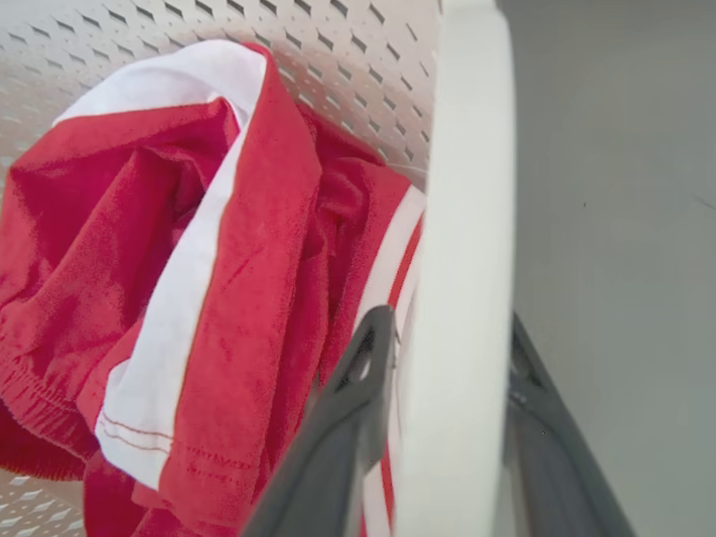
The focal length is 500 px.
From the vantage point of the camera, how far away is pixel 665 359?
7.31 inches

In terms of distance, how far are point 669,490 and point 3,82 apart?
12.24 inches

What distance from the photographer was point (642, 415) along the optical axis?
187 millimetres

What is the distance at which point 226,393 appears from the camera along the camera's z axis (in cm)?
16.9

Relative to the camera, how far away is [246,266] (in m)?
0.167

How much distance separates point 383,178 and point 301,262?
0.135ft

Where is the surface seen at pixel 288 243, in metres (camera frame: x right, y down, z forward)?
(-0.023, -0.009, 0.172)

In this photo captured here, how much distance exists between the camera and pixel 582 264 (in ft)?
0.665

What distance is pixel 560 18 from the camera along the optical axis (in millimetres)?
218

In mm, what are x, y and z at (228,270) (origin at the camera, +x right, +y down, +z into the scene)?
(-41, 1, 165)

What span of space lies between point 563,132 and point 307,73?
0.390 feet

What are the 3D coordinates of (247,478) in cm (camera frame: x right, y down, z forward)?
(-3.4, 6.6, 16.7)

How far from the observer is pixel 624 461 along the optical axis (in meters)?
0.188

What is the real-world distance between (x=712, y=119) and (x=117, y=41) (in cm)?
24.2

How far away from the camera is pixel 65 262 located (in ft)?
0.636

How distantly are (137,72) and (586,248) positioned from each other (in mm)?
190

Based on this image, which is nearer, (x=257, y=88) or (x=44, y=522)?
(x=257, y=88)

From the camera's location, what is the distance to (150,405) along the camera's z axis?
170 mm

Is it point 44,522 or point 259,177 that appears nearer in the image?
point 259,177

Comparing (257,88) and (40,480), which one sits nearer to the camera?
(257,88)
